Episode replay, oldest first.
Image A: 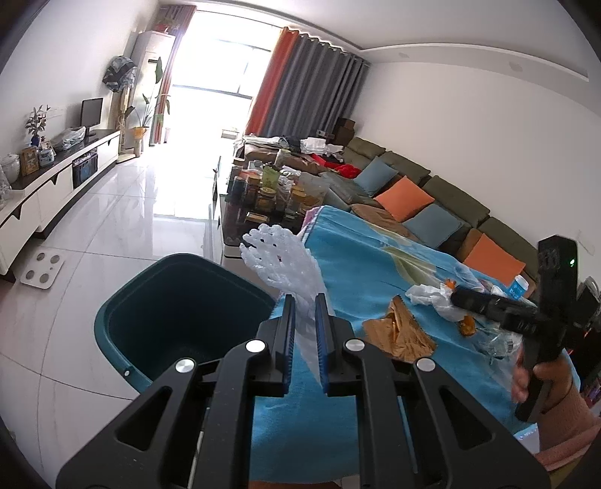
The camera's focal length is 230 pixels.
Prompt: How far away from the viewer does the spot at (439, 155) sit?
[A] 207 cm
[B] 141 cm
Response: [A]

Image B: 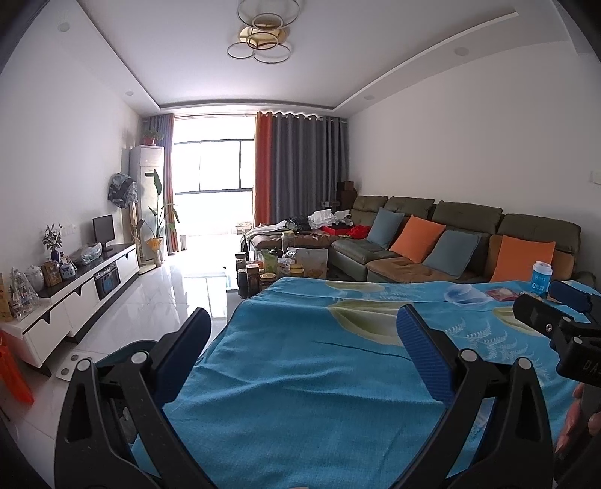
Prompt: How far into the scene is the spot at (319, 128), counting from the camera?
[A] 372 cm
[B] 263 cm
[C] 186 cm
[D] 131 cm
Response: [A]

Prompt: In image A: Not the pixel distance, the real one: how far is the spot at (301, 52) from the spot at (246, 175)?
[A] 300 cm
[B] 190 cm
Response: [A]

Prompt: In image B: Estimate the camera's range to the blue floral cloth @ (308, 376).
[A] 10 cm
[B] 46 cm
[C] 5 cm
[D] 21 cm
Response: [D]

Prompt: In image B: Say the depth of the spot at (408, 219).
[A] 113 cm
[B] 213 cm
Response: [B]

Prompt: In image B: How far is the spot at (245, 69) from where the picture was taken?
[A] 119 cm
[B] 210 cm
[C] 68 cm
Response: [B]

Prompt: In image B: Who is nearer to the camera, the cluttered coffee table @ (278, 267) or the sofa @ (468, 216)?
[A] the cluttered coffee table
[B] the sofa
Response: [A]

